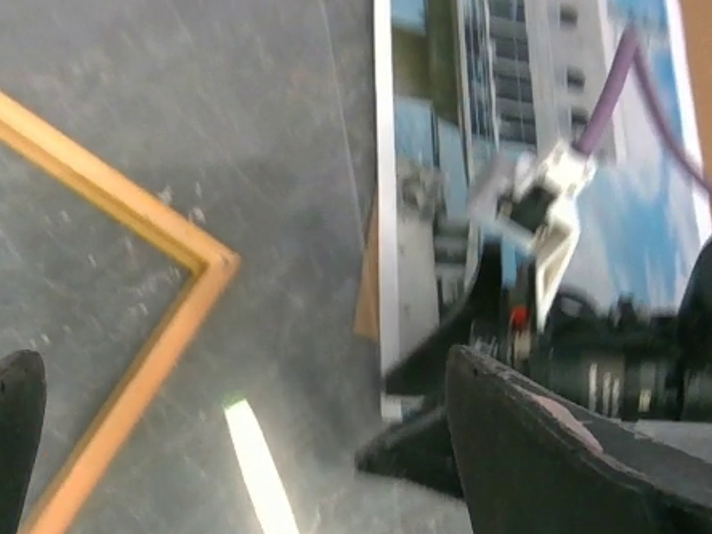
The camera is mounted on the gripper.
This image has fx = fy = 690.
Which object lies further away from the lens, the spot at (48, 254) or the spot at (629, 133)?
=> spot at (629, 133)
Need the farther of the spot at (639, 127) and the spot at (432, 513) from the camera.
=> spot at (639, 127)
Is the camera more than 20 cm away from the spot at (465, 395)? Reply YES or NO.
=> NO
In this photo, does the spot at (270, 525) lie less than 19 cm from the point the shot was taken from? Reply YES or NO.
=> NO
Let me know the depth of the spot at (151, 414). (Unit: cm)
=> 39.9
